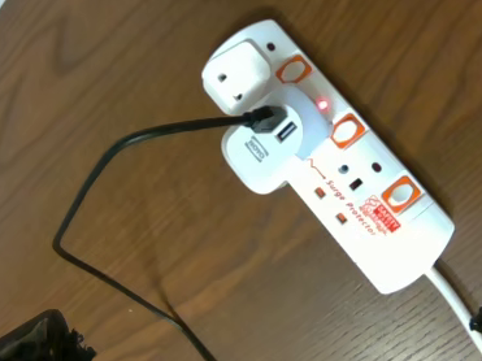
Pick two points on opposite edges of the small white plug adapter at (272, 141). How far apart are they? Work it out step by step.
Real size ≈ 6.5 cm
Edges: (238, 174), (313, 102)
Size in the image = sqrt((313 - 238)^2 + (174 - 102)^2) = 104 px
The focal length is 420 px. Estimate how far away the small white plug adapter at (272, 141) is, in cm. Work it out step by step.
Depth = focal length * real size / size in the image = 420 * 6.5 / 104 = 26.2 cm
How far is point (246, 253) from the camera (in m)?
0.337
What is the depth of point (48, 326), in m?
0.086
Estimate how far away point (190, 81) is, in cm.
33.9
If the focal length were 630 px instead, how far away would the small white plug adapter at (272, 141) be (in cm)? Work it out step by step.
Depth = focal length * real size / size in the image = 630 * 6.5 / 104 = 39.4 cm
